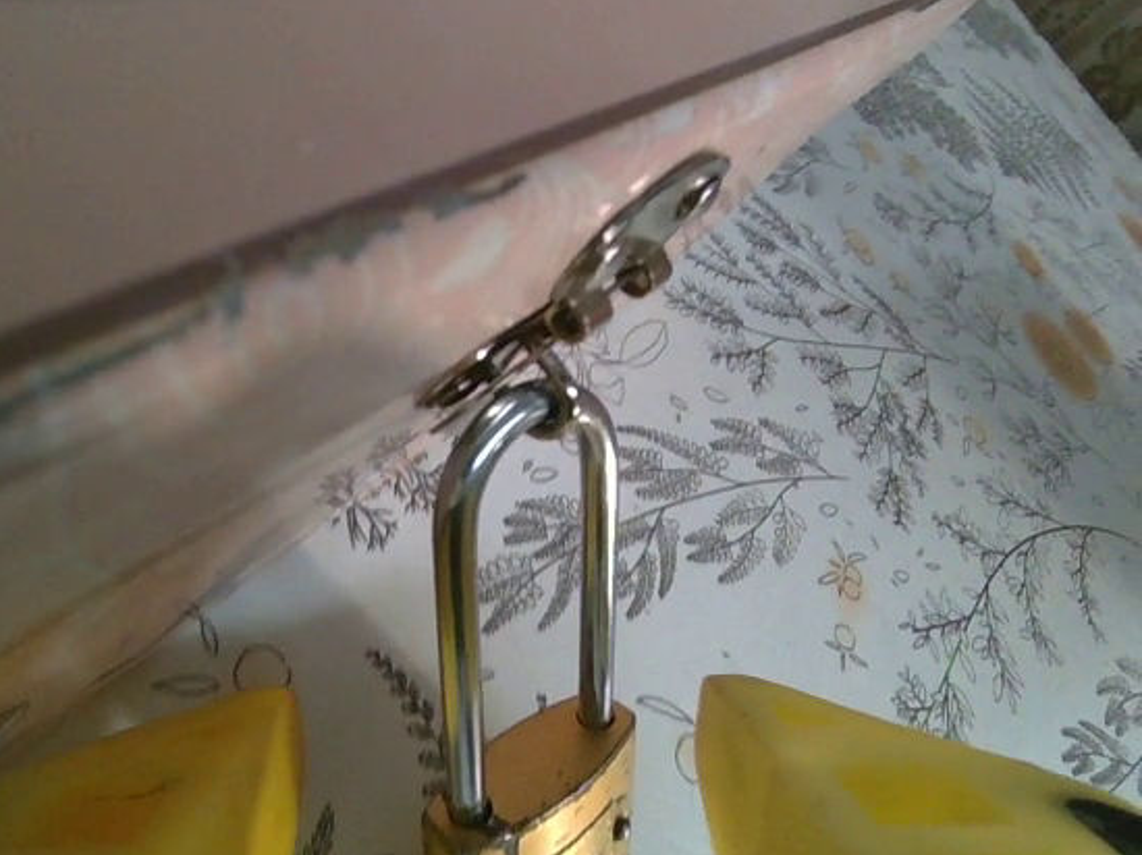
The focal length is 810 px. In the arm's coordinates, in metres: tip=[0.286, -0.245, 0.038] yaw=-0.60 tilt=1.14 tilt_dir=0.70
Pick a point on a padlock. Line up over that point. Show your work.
Padlock: at (530, 841)
Spot straight below the gripper: (415, 764)
Offset right in the image ≈ 0.005 m
Offset up in the image ≈ -0.012 m
Image right, in the arm's axes = (cos(yaw), sin(yaw)) = (cos(-0.60), sin(-0.60)) = (0.825, -0.565)
Image up, in the arm's axes = (-sin(yaw), cos(yaw)) = (0.565, 0.825)
Move = offset right × image right + offset up × image up = 0.005 × (0.825, -0.565) + (-0.012) × (0.565, 0.825) = (-0.003, -0.013) m
New position = tip + move = (0.286, -0.245) + (-0.003, -0.013) = (0.283, -0.258) m
Distance to move = √((-0.003)² + (-0.013)²) = 0.013 m
Lined up to begin with (within 0.02 m)? 0.013 < 0.02, so yes
